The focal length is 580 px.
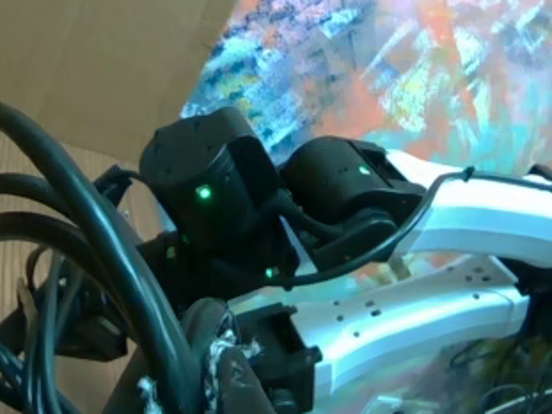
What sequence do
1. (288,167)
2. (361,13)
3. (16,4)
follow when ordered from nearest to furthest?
(288,167) < (16,4) < (361,13)

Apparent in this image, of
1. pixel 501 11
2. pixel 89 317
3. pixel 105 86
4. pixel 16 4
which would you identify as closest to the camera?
pixel 89 317

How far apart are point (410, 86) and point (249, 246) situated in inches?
31.46

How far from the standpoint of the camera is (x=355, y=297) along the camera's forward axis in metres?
0.495

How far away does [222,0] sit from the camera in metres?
0.854

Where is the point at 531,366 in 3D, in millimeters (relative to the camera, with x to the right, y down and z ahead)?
(539, 338, 1331)

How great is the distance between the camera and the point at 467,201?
1.399 feet

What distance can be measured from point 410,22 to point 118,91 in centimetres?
50.9

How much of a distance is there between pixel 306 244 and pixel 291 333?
0.425 ft

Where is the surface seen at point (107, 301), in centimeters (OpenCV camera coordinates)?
(-10.3, 5.7, 34.5)

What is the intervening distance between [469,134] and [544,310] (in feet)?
2.382

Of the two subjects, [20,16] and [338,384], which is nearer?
[338,384]

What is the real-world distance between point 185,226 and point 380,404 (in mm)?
1413

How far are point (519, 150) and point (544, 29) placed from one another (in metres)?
0.257

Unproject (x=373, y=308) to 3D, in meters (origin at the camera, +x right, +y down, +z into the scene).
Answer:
(0.077, 0.081, 0.488)

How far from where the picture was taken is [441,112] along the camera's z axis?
113.3 centimetres

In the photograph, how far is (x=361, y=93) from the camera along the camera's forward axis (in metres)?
1.051

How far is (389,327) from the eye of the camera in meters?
0.478

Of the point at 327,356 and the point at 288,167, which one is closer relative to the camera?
the point at 288,167

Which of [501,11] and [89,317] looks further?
[501,11]

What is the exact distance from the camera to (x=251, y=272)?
37.2 cm

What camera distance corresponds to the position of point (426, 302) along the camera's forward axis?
0.494m

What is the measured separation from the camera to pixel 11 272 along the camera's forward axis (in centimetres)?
60.7
